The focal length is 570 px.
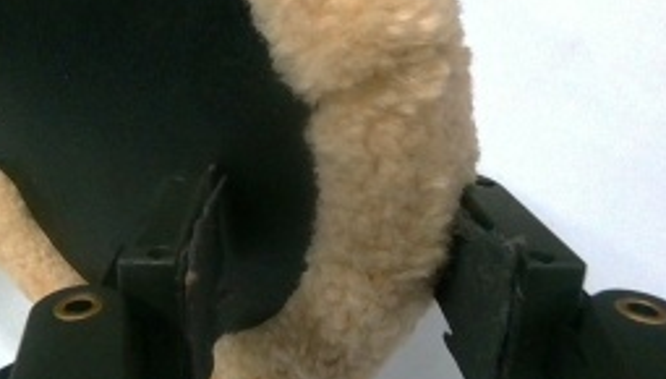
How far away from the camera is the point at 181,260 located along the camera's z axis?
0.069m

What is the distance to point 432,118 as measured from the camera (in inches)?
3.03

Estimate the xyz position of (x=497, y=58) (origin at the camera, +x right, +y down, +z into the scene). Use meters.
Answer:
(0.063, -0.050, 0.227)

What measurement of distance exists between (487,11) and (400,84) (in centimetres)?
18.7

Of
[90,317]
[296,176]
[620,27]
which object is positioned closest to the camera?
[90,317]

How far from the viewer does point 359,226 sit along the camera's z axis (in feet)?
0.274

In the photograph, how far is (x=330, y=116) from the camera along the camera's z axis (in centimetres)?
7.7

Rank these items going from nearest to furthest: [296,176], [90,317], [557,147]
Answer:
[90,317] < [296,176] < [557,147]

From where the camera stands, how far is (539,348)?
7.4 centimetres

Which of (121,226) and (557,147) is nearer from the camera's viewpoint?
(121,226)

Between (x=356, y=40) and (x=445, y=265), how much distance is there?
3.8cm

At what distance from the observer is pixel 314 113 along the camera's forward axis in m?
0.078

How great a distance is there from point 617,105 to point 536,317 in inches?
6.70

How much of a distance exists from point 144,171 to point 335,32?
0.049 metres

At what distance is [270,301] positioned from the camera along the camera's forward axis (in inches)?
3.84

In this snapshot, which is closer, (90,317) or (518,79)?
(90,317)

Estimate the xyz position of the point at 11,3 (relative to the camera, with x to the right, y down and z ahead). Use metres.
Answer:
(-0.056, -0.032, 0.092)

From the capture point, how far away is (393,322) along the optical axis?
89 millimetres

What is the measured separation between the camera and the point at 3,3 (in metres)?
0.093

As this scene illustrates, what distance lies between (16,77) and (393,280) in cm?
8.2

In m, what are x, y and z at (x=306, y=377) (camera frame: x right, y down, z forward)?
(-0.004, 0.031, 0.093)
